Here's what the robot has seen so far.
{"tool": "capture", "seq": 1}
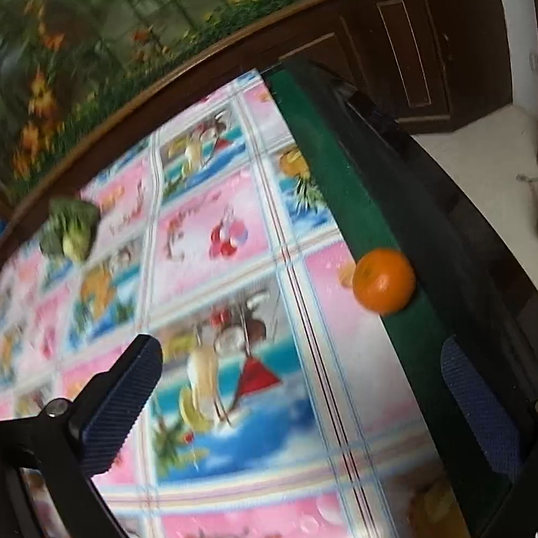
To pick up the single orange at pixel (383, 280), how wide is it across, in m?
0.034

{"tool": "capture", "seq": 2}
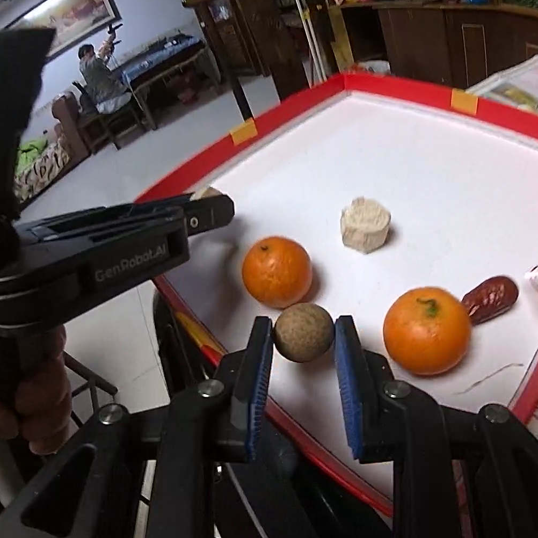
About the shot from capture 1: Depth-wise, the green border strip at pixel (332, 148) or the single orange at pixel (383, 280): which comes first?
single orange

